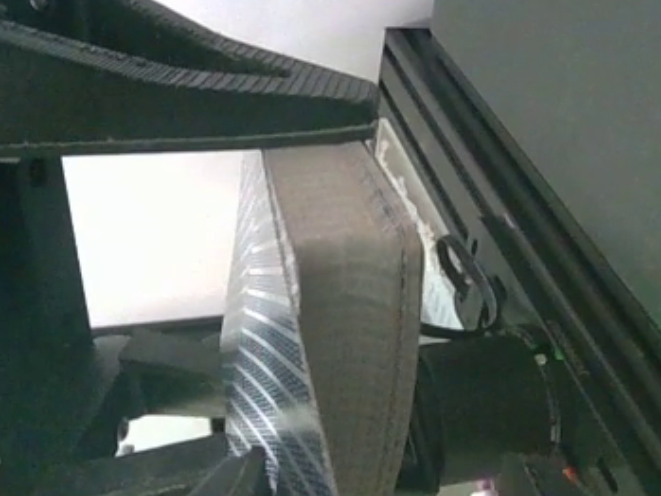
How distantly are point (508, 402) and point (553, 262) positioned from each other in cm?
6.9

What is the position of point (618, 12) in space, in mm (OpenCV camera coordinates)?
(110, -90, 276)

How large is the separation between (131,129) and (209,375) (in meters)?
0.081

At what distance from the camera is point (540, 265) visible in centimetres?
34.0

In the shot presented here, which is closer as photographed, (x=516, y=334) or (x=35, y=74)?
(x=35, y=74)

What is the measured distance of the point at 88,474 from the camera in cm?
14.4

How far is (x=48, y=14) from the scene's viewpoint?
0.133 m

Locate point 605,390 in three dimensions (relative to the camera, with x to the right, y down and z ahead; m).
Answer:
(0.111, 0.058, 0.296)

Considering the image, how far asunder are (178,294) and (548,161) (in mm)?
415

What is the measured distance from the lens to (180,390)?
6.94 inches

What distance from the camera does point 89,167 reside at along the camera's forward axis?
57.1cm

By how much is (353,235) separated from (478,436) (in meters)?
0.239

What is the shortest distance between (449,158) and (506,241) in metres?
0.091

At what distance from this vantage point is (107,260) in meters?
0.632

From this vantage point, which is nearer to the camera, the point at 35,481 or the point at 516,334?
the point at 35,481

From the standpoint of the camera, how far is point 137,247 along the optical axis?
629 mm

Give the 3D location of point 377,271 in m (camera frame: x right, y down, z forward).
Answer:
(0.006, 0.003, 0.087)

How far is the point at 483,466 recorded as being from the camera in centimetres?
31.1

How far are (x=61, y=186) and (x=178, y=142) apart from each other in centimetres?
6.5

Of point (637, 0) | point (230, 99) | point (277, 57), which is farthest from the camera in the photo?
point (637, 0)

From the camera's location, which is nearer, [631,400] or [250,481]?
[250,481]

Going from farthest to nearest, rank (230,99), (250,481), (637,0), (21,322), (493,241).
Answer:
(493,241) → (637,0) → (21,322) → (230,99) → (250,481)

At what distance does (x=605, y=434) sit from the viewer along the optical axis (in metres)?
0.289
